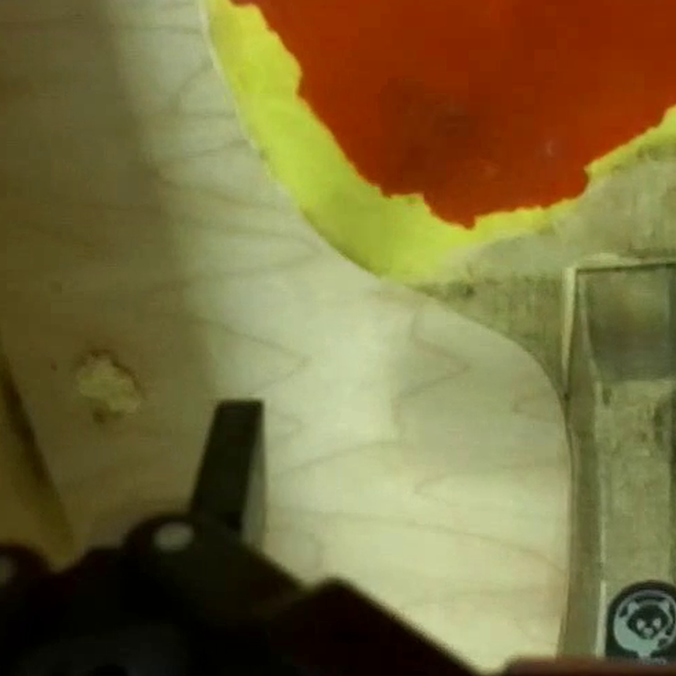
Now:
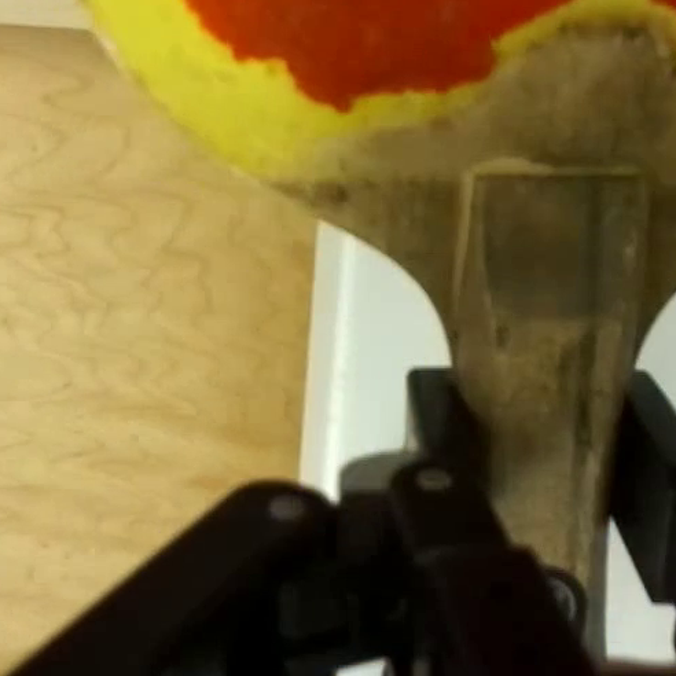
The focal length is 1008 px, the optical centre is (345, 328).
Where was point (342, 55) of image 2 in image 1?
moved
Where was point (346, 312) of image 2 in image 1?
out of view
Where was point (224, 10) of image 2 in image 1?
moved
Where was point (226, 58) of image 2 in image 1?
moved
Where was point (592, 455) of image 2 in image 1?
moved
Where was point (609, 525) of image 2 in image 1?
on the gripper
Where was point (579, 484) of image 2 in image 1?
moved
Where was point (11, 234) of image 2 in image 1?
out of view
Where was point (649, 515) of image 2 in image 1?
on the gripper
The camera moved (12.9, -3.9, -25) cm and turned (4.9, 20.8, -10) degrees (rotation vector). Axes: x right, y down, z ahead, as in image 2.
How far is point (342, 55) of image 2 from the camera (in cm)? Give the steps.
Same point in image 1: it moved, so can't triangulate
Estimated depth ≈ 12.2 cm
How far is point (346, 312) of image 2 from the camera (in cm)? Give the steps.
Same point in image 1: out of view, so can't triangulate
Estimated depth ≈ 28.6 cm
